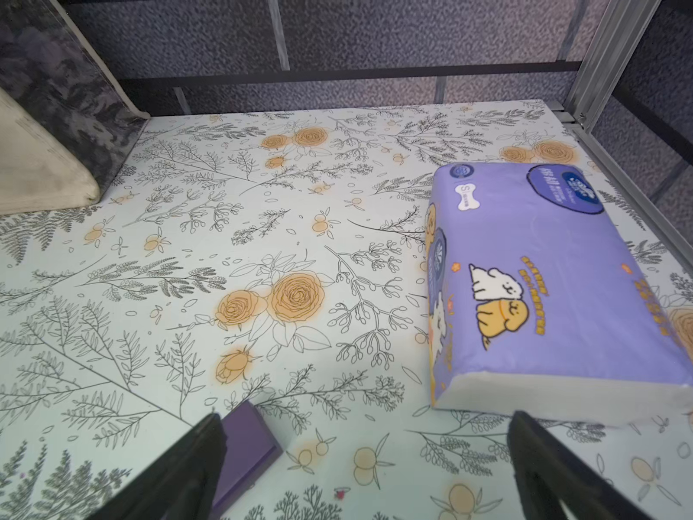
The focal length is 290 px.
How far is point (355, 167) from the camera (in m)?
0.297
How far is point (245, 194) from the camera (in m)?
0.278
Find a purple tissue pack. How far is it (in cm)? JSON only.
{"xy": [553, 338], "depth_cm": 12.2}
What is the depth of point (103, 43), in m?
0.348
